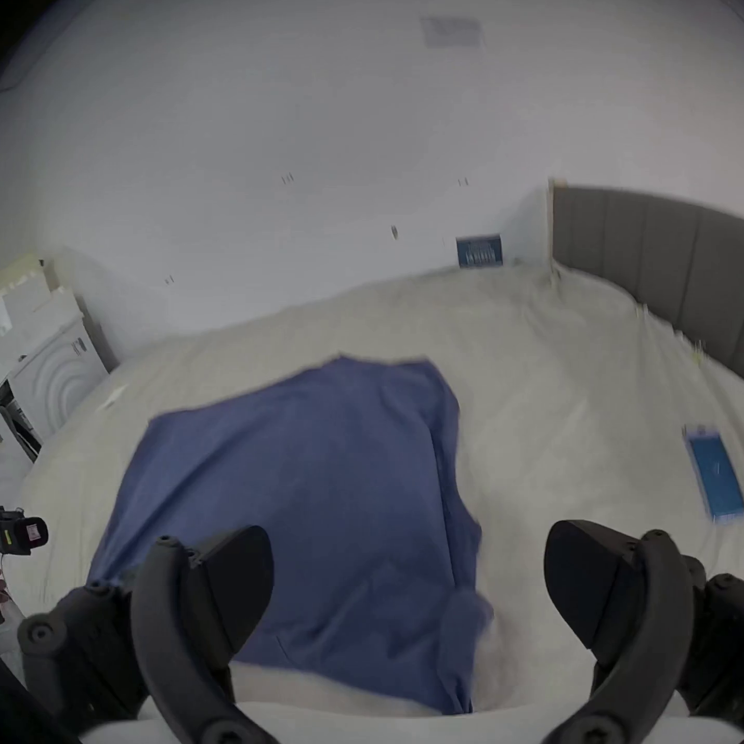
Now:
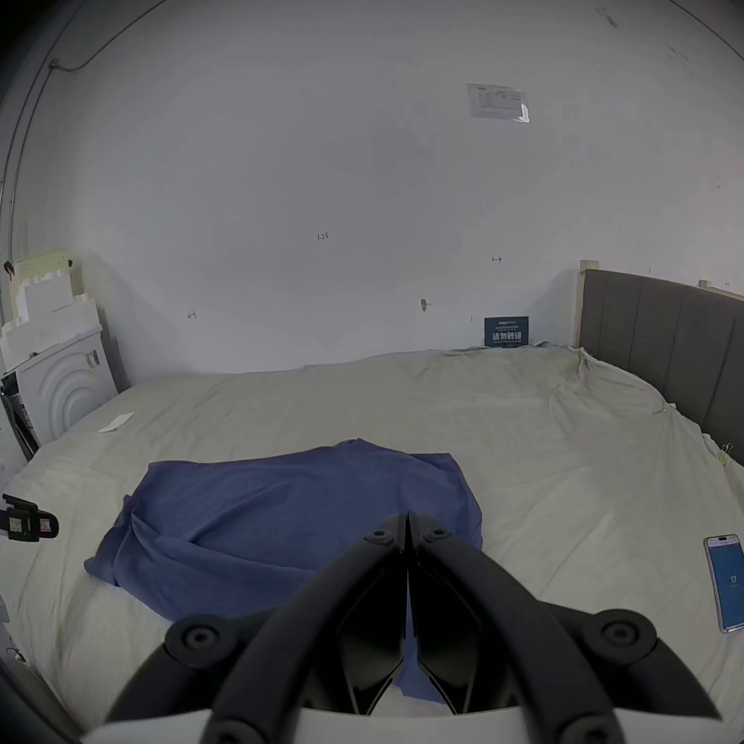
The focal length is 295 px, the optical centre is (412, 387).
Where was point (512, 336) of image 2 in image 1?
[485, 255]
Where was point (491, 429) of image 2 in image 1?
[466, 335]
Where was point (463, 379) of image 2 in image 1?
[438, 296]
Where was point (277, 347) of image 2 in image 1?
[256, 294]
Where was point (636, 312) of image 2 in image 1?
[604, 223]
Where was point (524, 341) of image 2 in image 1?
[498, 259]
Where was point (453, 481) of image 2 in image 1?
[430, 379]
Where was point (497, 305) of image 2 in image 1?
[468, 227]
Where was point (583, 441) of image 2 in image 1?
[556, 340]
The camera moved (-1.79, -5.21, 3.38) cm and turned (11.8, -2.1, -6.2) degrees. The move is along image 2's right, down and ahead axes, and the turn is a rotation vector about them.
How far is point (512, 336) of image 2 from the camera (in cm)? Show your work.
In image 1: (485, 255)
Lens distortion: too large to triangulate
Depth: about 107.4 cm
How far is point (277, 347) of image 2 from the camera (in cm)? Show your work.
In image 1: (256, 294)
Lens distortion: too large to triangulate
Depth: about 107.7 cm
